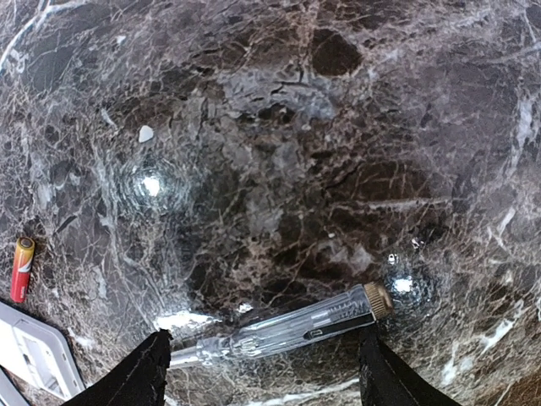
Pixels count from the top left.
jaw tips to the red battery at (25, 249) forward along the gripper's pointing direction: 2.5 centimetres
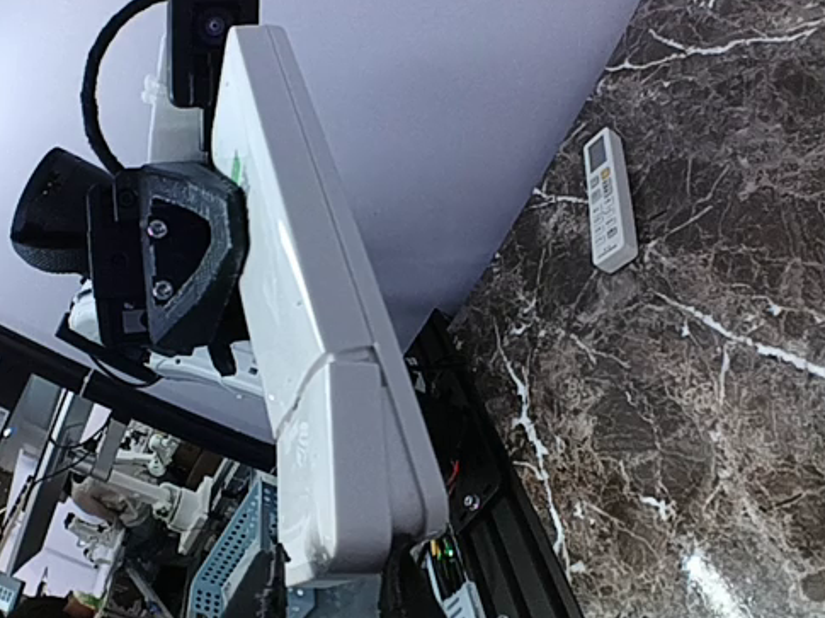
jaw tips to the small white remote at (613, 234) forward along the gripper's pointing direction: 33.9 centimetres
